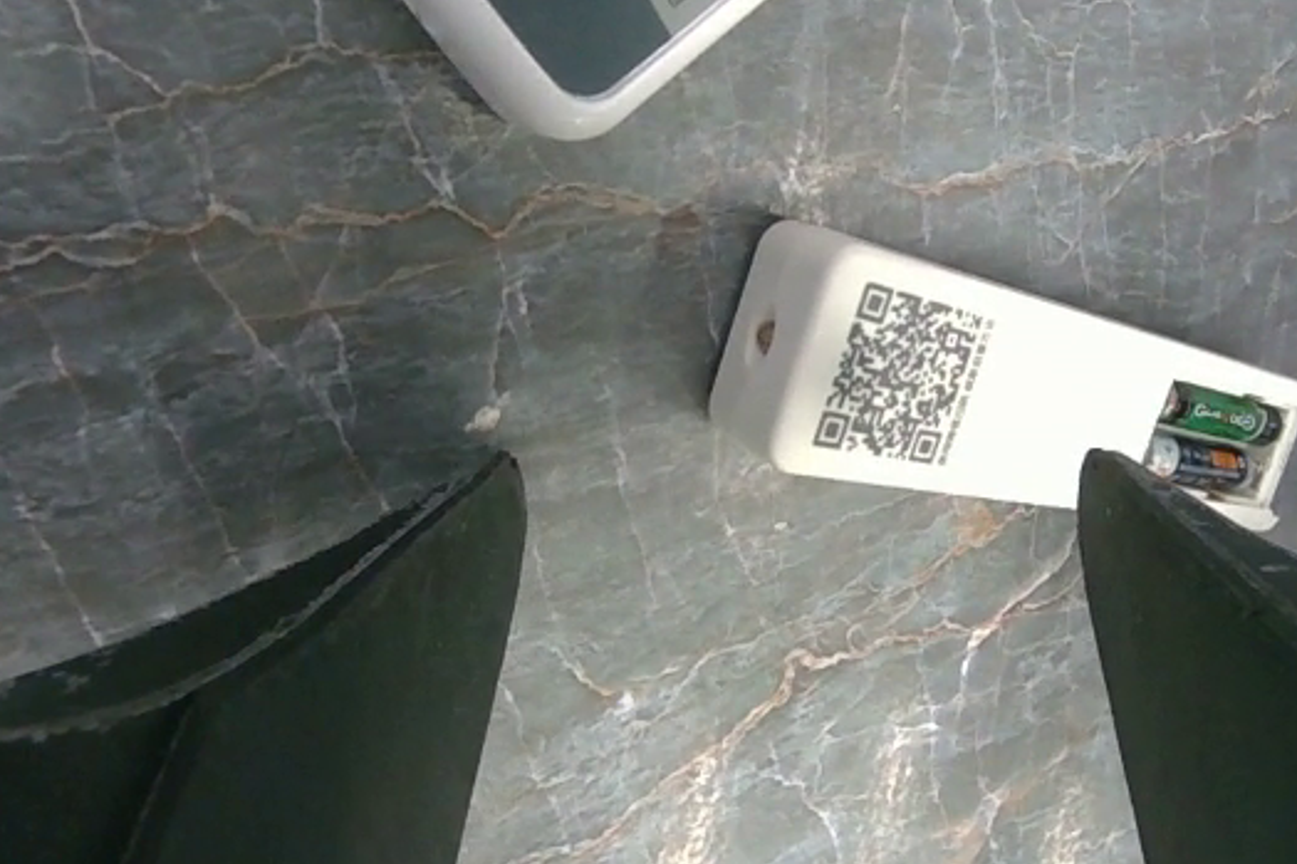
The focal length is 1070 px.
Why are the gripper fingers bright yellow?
The gripper fingers aren't bright yellow; they're a very dark, nearly black green.
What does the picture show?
Two dark gripper fingers are above a grey veined stone-look surface with a white remote lying face down, its battery compartment open, and part of another white device at the top.
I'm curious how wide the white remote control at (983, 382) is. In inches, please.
Probably around 1.4 inches.
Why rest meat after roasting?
Resting helps the meat hold on to its juices when it's sliced.
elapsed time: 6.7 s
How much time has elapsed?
6.7 seconds
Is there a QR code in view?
Yes, there is.
